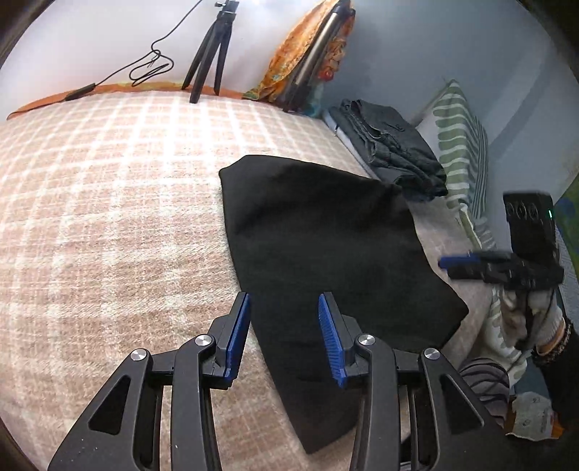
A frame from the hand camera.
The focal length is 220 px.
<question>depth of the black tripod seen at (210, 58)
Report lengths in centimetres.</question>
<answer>I'd estimate 26.0cm.</answer>
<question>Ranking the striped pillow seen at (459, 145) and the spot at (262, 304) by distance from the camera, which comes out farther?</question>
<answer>Probably the striped pillow seen at (459, 145).</answer>
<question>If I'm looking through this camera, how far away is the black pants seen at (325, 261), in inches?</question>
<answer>That's 7.5in.</answer>
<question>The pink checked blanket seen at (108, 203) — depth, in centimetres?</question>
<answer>14.6cm, roughly.</answer>
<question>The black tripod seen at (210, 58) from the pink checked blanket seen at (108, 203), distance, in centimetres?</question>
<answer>About 29.4cm, straight-line.</answer>
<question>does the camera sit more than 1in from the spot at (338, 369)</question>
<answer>Yep</answer>
